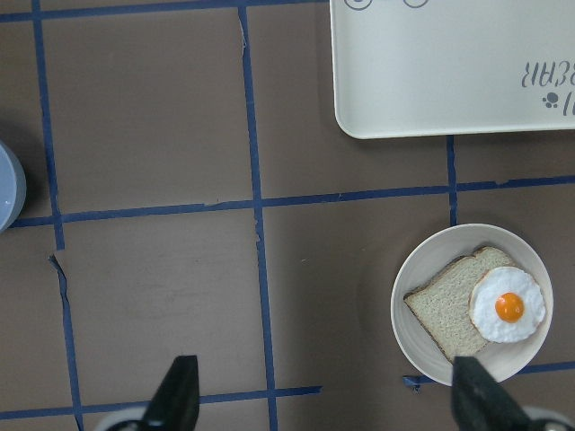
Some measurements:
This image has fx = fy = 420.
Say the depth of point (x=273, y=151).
505 mm
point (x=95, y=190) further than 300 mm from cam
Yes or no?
yes
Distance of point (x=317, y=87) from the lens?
503 mm
